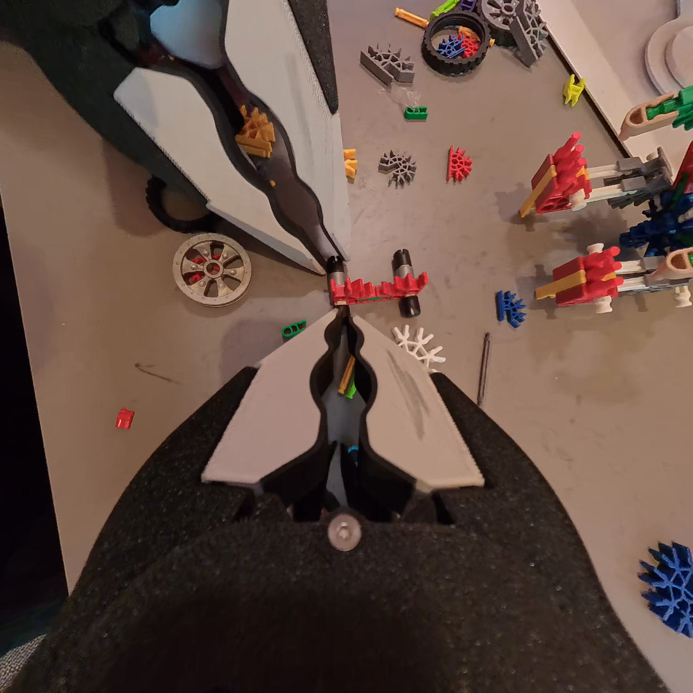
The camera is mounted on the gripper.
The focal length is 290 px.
**Which is farther away in this picture, the surface at [307, 178] or the surface at [544, 297]?**
The more distant is the surface at [544, 297].

**Tell me if the surface at [90, 484] is beyond 30cm from the camera. (yes/no)**
No

**How far away does the surface at [86, 506] sit from the point where this was shot? I need it in cm. Round it.**
The surface at [86, 506] sits about 14cm away.

**What's the range from the camera to the surface at [552, 472]? I need it in cm. Round it.**
Maybe 15cm.

**From the camera, how far is the surface at [365, 227]? I need it in cm. Round it.**
It's about 17cm away.

